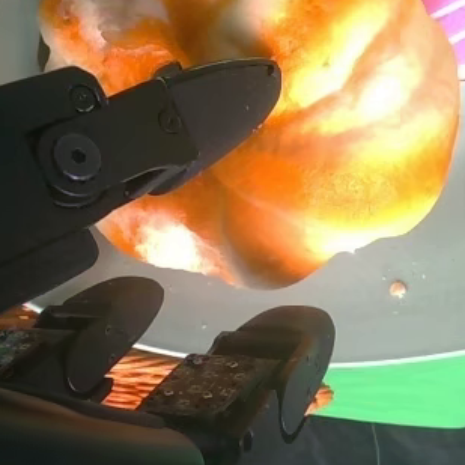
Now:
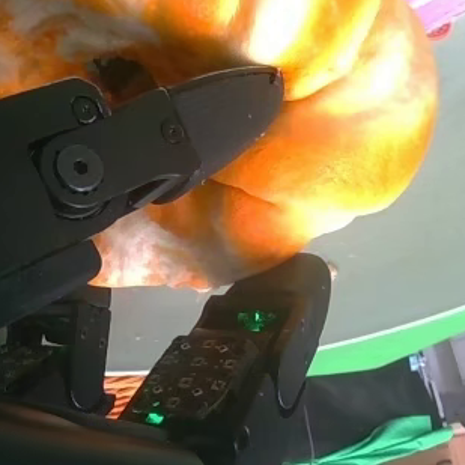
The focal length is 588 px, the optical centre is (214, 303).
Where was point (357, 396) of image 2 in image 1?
[436, 459]
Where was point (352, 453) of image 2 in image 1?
out of view
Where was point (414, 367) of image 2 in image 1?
out of view
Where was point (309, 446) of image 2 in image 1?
out of view
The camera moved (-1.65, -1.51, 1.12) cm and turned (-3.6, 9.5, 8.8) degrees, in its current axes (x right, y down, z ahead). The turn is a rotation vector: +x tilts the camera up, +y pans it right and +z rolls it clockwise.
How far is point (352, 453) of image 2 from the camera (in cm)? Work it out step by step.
Match in image 1: out of view, so can't triangulate
Depth by eye: about 111.8 cm
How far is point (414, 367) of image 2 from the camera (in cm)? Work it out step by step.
Match in image 1: out of view, so can't triangulate
Depth by eye: about 124.8 cm
